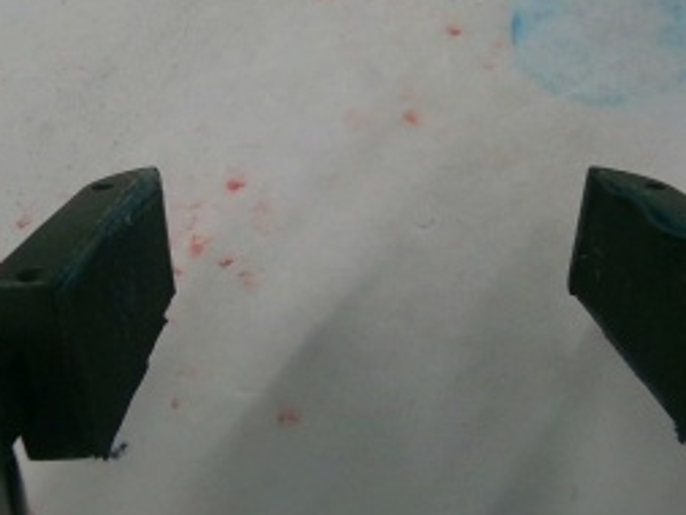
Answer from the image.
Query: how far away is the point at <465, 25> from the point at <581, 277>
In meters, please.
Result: around 0.078 meters
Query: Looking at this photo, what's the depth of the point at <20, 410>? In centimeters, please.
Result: around 7.6 centimeters
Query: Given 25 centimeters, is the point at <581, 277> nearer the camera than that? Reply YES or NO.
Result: YES
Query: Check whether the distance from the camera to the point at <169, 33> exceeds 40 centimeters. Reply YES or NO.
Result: NO
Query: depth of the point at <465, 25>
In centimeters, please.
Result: around 15.0 centimeters
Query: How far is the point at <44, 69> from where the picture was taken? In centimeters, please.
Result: around 17.8 centimeters
